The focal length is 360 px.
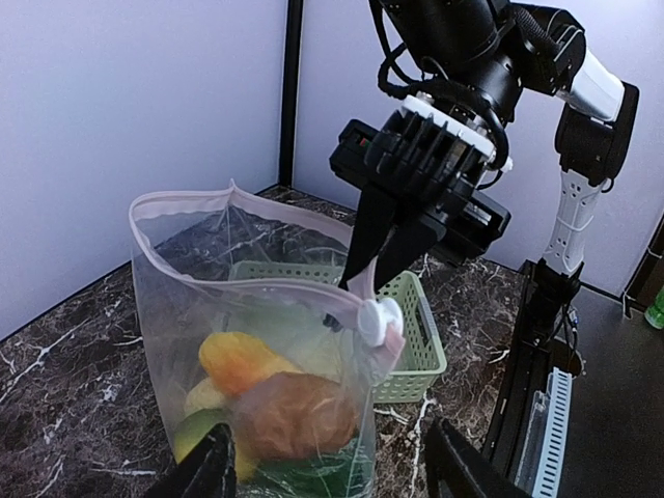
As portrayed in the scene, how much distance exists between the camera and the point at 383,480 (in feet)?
1.16

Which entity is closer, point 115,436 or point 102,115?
point 115,436

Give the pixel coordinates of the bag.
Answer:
(258, 354)

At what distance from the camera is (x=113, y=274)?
0.62 meters

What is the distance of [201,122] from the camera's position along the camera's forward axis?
733 mm

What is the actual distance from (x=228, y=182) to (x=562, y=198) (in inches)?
29.45

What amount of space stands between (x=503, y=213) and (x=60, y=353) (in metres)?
0.61

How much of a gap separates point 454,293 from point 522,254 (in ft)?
0.93

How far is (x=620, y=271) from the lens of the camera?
656mm

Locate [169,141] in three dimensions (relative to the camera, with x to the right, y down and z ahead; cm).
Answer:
(-32.3, -22.9, 67.9)

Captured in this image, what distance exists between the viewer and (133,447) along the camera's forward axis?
0.35 meters

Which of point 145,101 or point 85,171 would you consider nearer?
point 85,171

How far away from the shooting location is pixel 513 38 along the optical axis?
176mm

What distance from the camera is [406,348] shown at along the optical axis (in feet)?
1.74

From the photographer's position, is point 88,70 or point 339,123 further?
point 339,123

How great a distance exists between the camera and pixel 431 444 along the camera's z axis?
80 millimetres

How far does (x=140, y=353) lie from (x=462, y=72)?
534 millimetres

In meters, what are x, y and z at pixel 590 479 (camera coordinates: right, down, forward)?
(0.373, 0.319, 0.324)
